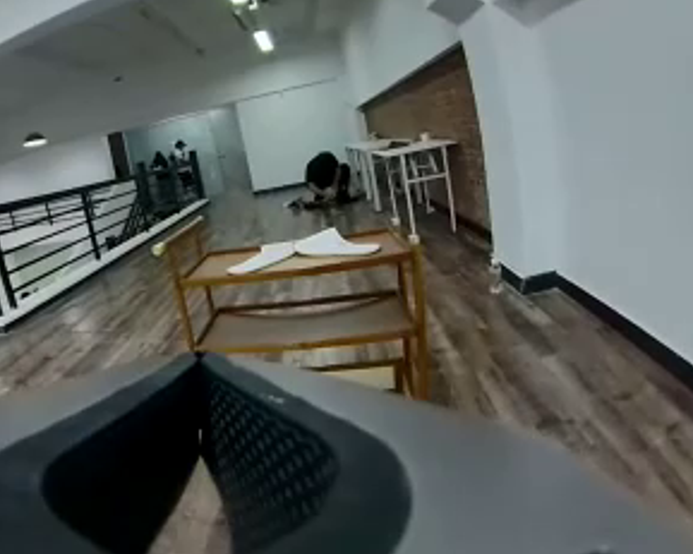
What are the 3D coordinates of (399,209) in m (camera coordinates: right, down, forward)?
(0.603, -0.726, 4.208)

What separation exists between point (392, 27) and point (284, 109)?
2549mm

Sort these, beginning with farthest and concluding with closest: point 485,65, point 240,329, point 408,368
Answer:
point 485,65 > point 408,368 > point 240,329

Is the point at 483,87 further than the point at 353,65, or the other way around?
the point at 353,65

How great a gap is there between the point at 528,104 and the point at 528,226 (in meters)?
0.597

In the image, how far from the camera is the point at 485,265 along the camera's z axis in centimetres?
253.6

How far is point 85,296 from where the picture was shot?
8.934 ft

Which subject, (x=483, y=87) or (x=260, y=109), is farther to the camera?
(x=260, y=109)

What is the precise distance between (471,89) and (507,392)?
199.0 centimetres

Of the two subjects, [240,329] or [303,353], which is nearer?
[240,329]

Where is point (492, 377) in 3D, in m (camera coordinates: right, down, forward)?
(0.586, 0.403, 1.542)

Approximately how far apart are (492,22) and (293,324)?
166.9 centimetres

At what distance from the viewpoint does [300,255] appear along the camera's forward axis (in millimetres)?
1128

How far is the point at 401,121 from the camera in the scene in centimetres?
436.4

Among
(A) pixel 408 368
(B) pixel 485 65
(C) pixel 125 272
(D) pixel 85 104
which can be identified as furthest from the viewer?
(D) pixel 85 104

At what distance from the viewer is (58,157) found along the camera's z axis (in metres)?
4.041

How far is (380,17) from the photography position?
134.22 inches

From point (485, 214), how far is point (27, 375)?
3.212 m

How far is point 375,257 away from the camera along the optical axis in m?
0.967

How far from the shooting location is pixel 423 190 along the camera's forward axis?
4.249 m

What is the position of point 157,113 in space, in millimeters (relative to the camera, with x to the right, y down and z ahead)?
(-2668, -2347, 4413)

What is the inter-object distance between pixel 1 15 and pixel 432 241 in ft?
12.069

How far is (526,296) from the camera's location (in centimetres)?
207.1
